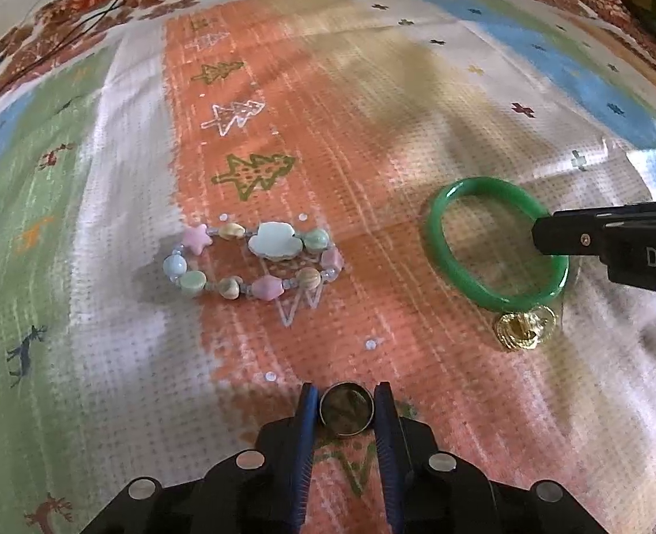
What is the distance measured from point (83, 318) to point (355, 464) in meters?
0.13

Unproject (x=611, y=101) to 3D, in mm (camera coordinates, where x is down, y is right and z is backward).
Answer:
(-176, 274, -238)

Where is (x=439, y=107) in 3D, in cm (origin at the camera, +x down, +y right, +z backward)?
(-10.3, 6.9, -20.2)

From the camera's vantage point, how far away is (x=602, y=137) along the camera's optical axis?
19.4 cm

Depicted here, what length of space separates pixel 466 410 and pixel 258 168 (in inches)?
5.80

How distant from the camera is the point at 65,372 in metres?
0.12

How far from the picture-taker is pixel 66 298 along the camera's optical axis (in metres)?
0.14

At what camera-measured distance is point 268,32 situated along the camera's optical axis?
27.7 centimetres

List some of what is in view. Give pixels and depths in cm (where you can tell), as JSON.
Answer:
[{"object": "beaded bracelet", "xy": [247, 264]}, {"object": "cloth", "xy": [397, 102], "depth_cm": 20.5}, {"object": "small gold ring", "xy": [346, 409]}]

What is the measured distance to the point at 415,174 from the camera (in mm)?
171

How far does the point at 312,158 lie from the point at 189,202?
66 mm

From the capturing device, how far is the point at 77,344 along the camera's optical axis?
0.408 ft

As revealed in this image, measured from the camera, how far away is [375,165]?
0.17m

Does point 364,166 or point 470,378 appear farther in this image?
point 364,166

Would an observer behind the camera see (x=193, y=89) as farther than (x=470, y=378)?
Yes

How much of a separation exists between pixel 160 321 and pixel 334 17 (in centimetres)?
32.8

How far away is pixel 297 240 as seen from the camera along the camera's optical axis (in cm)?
14.9

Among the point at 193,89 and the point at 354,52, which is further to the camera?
the point at 354,52
